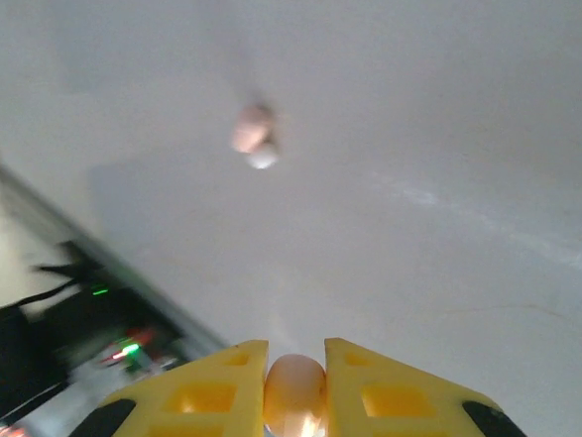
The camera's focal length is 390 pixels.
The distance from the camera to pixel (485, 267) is 13.4 centimetres.
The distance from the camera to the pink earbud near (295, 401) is 8.4 centimetres.
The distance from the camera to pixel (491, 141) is 11.7 centimetres.
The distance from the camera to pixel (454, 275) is 14.3 centimetres.
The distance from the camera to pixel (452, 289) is 14.6 centimetres.
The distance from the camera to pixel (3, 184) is 50.6 centimetres.
